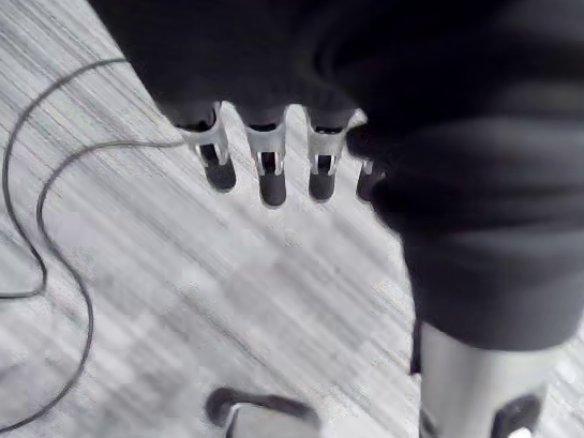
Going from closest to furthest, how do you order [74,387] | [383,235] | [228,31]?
1. [228,31]
2. [74,387]
3. [383,235]

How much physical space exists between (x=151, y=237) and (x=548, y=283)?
0.579m

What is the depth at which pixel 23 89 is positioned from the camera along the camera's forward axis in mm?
562

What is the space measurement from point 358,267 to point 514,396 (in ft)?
1.758

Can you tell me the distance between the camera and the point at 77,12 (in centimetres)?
60.2

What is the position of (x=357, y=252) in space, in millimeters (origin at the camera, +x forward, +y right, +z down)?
(629, 130, 66)

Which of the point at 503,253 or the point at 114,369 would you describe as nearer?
the point at 503,253

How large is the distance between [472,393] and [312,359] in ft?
1.684

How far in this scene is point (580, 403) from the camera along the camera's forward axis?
2.246ft

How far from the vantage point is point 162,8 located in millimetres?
68

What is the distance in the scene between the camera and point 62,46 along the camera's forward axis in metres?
0.587

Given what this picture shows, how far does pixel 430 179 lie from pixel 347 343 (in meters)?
0.581

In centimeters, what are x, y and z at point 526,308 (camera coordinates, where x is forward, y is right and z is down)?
(6.2, 4.8, 1.8)

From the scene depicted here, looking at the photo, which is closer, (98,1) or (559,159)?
(559,159)

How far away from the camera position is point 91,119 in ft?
1.890

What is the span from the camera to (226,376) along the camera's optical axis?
53.8 centimetres

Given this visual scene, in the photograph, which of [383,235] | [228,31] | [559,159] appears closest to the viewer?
[559,159]

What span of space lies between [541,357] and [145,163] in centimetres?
61.0

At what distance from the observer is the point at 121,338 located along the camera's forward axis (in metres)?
0.522

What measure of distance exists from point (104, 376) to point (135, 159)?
1.170 feet

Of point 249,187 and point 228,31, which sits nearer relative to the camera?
point 228,31

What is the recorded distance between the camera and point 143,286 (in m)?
0.543

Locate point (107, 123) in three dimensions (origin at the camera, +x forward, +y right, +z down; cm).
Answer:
(58.0, -31.2, -16.1)
